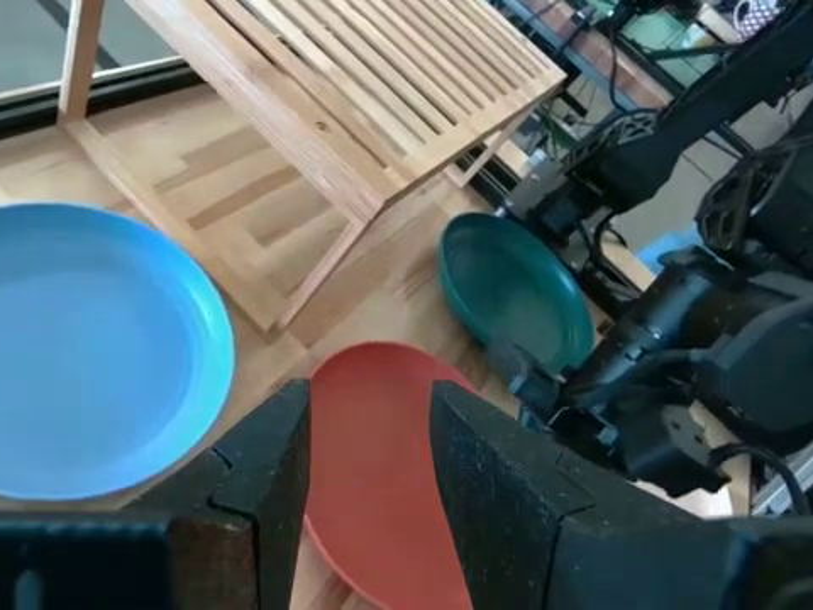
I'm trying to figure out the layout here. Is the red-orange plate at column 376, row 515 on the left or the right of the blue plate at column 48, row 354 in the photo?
Right.
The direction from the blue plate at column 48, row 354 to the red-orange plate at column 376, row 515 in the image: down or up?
Down.
